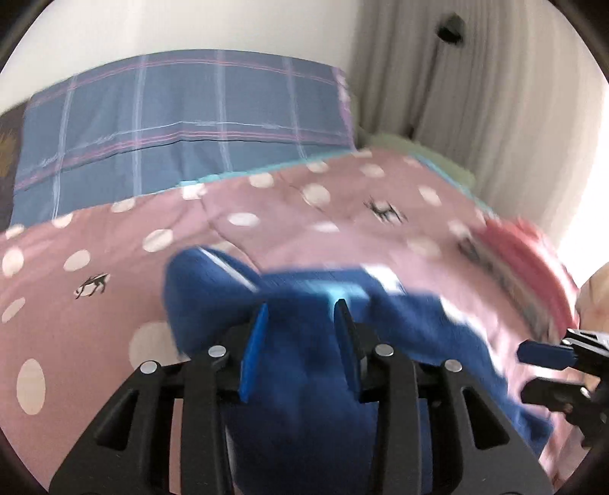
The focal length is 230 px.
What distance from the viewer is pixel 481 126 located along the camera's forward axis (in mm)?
695

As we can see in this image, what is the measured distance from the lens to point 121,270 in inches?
10.44

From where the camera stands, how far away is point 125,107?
0.500m

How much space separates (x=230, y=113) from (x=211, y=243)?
0.555 metres

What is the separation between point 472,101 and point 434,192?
0.597 meters

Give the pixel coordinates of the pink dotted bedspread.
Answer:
(95,305)

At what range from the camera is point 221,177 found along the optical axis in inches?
25.33

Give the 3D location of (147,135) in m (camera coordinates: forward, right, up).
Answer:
(0.562, -0.491, 0.359)

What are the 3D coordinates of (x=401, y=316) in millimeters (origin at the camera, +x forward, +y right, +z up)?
(156, 73, -50)

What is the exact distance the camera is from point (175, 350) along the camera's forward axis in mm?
181

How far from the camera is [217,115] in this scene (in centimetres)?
68.5

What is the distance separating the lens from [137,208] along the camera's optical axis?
1.495ft

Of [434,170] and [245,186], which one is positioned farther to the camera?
[434,170]

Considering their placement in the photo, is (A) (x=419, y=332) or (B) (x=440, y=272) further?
(B) (x=440, y=272)

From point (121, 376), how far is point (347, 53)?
5.361 ft

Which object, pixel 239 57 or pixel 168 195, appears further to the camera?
pixel 239 57

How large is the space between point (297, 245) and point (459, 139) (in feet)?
3.244

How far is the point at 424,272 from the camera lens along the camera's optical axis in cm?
30.8

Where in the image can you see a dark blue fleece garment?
(305,385)

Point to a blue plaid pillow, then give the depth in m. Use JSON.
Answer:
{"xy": [183, 126], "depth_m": 0.622}
